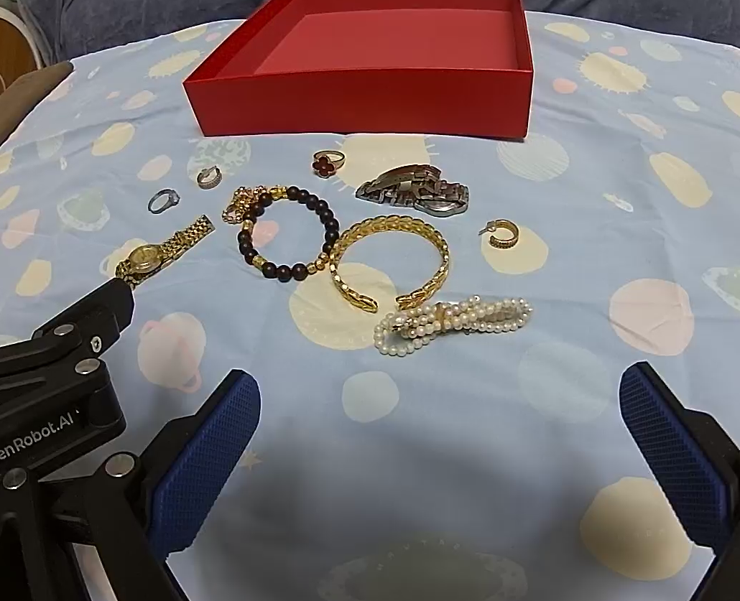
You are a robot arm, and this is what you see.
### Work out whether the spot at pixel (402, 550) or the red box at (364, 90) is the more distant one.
red box at (364, 90)

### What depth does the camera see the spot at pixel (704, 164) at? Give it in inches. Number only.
9.1

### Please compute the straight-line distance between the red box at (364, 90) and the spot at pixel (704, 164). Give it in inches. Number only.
9.4

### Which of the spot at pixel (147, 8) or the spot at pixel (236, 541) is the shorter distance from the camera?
spot at pixel (236, 541)

